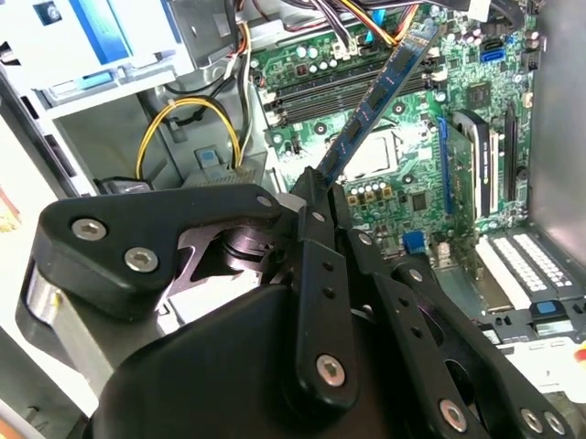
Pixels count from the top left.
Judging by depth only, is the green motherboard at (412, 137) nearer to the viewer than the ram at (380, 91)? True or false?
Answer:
False.
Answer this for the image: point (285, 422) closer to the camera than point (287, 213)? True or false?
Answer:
True.
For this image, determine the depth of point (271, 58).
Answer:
That's 31.8 cm.
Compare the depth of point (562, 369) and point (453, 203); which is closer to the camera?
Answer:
It's point (562, 369).
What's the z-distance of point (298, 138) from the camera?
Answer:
Its depth is about 35.6 cm.
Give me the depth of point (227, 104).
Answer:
About 34.9 cm from the camera.
